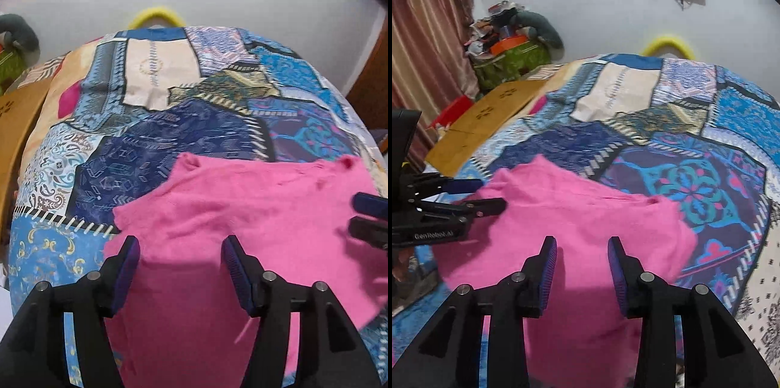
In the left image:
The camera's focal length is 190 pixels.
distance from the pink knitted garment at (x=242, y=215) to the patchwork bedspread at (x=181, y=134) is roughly 5.1 in
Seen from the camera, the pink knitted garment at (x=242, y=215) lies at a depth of 4.7 in.
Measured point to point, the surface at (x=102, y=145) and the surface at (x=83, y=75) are 9.6 in apart.
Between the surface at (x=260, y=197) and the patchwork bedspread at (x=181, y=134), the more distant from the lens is the patchwork bedspread at (x=181, y=134).
